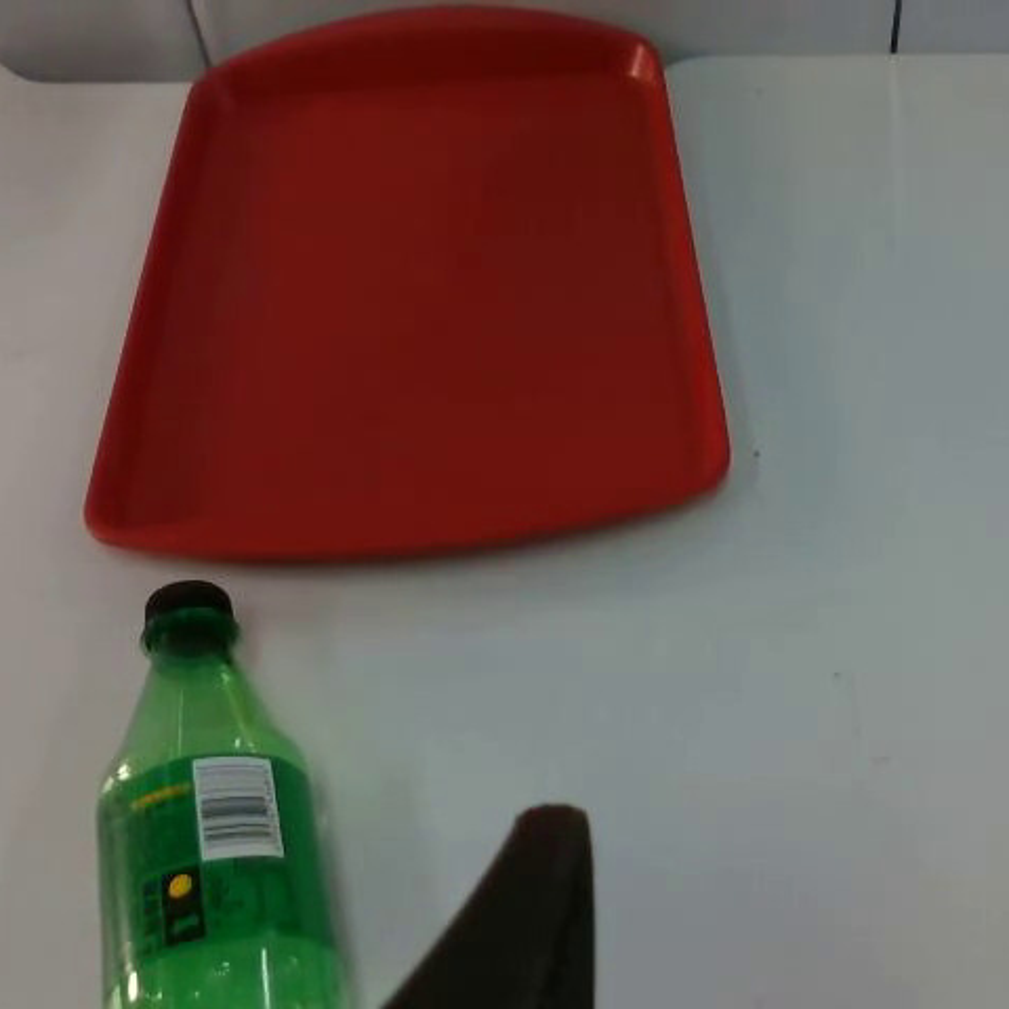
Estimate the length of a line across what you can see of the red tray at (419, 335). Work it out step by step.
Actual size ≈ 25.8 cm
Edges: (135, 303), (694, 259)
Size in pixels = √((694 − 135)² + (303 − 259)²) = 561 px
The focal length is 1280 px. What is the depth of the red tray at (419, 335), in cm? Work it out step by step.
Depth = focal length × actual size ÷ size in pixels = 1280 × 25.8 ÷ 561 = 58.9 cm
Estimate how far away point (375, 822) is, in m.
0.430
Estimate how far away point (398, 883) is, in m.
0.416
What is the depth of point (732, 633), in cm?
47.4
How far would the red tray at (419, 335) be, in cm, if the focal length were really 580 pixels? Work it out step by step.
Depth = focal length × actual size ÷ size in pixels = 580 × 25.8 ÷ 561 = 26.7 cm
